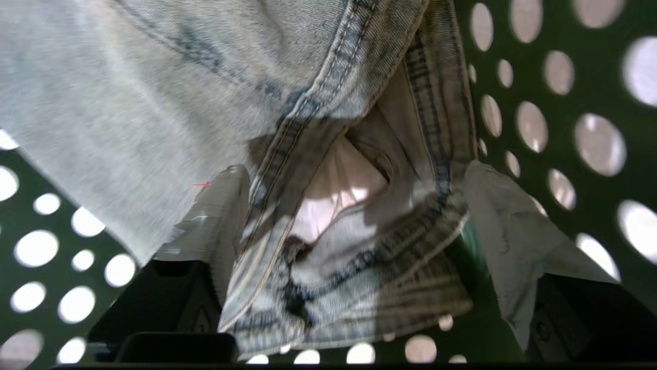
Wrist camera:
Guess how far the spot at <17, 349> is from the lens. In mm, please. 161 mm
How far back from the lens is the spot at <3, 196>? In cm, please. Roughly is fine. 17 cm
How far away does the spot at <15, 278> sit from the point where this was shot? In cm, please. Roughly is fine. 16 cm
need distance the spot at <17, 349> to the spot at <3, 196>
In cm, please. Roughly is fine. 8 cm
